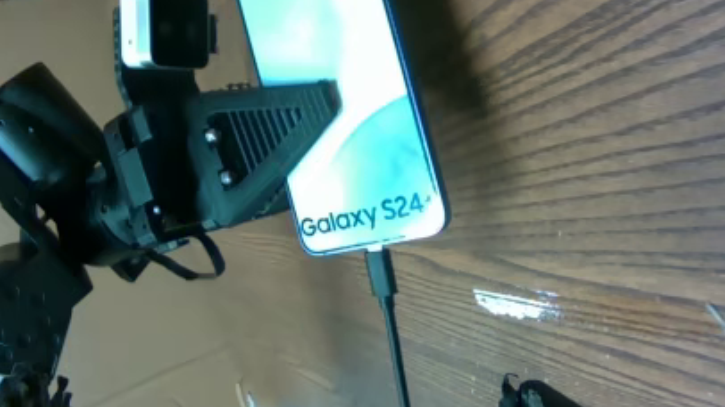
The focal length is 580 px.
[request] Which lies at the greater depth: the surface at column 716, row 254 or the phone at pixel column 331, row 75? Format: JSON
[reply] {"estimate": "phone at pixel column 331, row 75"}
